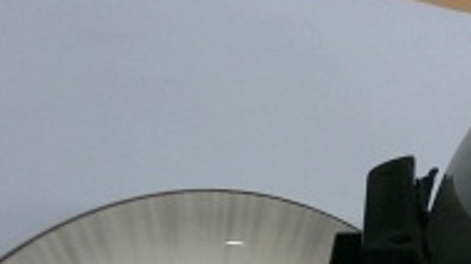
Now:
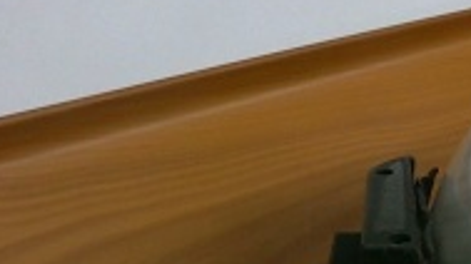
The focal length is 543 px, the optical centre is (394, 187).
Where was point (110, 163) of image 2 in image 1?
out of view
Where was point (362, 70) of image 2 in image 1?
out of view
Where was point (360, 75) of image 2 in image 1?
out of view
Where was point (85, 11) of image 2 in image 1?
out of view
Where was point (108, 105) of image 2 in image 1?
out of view
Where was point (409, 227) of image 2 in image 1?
on the gripper
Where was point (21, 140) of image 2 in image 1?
out of view
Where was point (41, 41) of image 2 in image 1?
out of view
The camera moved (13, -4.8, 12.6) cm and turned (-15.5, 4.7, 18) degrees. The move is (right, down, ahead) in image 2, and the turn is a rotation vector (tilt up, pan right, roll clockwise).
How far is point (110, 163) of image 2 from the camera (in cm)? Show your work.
Same point in image 1: out of view, so can't triangulate
Depth by eye ~ 16.7 cm
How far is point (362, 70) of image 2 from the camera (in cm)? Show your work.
Same point in image 1: out of view, so can't triangulate
Depth by eye ~ 21.3 cm
